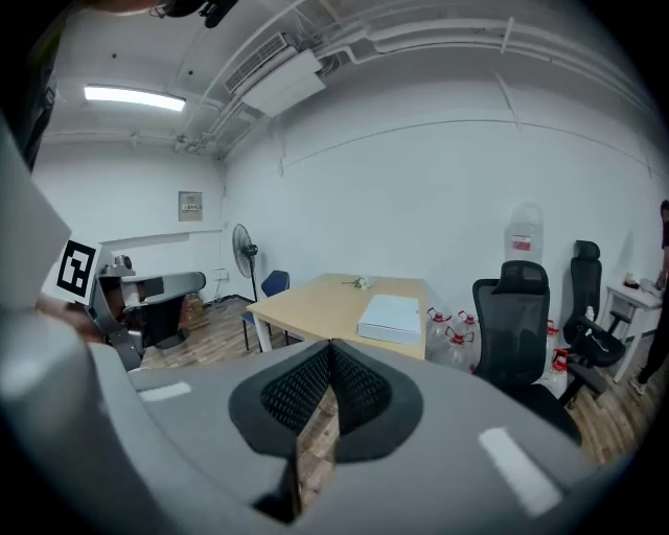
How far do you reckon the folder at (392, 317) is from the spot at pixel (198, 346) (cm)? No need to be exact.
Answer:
About 220cm.
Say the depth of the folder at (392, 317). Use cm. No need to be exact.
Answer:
That's 61cm.
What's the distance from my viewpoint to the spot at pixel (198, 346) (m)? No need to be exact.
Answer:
About 1.45m from the camera.
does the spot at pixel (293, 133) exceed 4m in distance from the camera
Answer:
no
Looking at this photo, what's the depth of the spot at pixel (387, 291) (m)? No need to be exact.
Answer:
The spot at pixel (387, 291) sits about 1.08m away.
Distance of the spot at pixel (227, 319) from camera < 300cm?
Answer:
yes
